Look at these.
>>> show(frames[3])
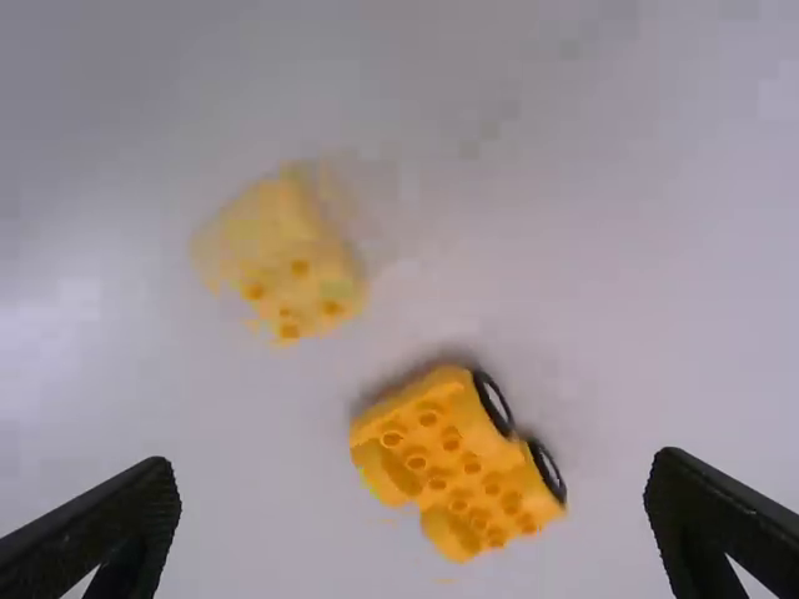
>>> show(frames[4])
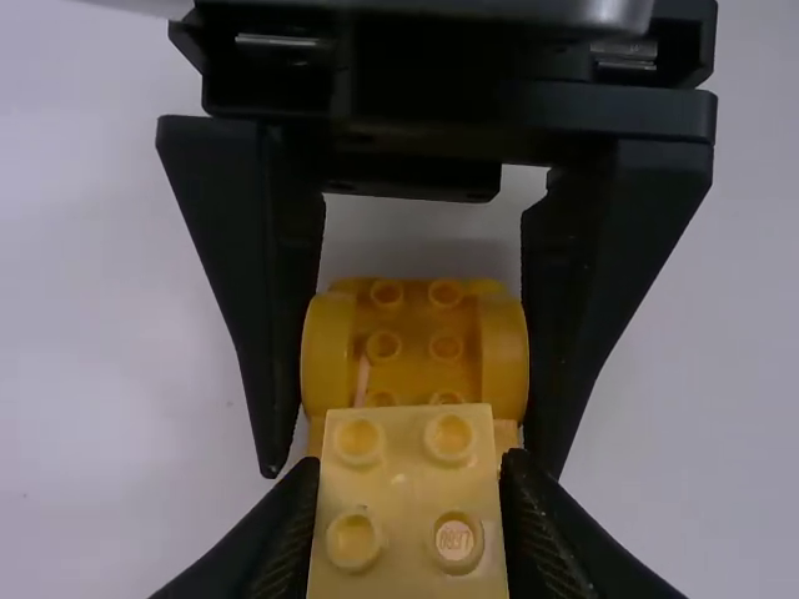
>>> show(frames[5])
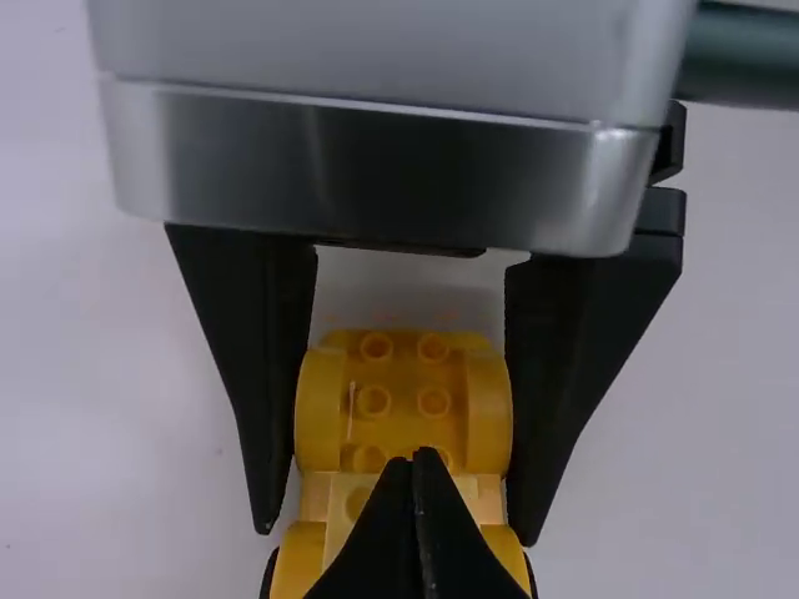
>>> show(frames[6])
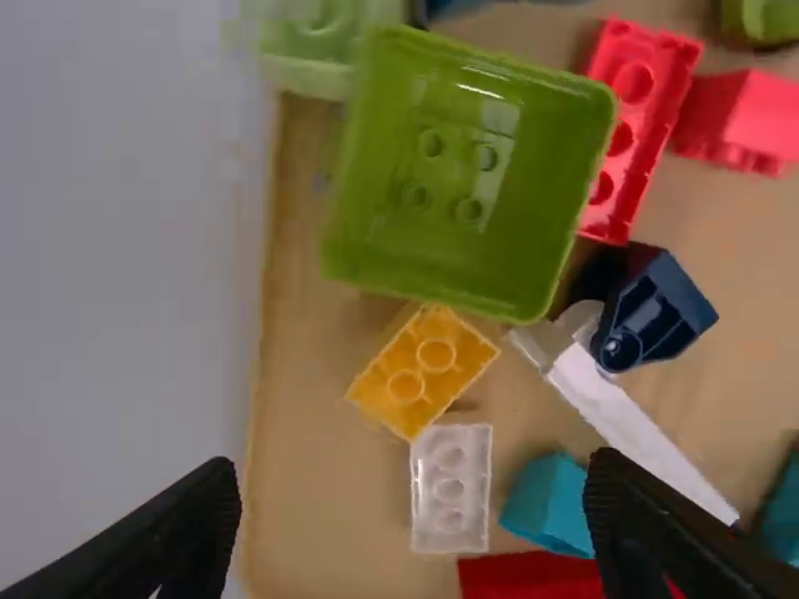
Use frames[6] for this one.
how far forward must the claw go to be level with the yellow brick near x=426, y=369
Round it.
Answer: 7 centimetres
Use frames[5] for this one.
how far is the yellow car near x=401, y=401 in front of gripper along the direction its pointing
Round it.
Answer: 3 centimetres
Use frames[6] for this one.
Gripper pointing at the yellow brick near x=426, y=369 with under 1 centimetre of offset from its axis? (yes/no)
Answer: no
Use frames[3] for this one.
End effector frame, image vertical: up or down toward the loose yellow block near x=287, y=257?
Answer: up
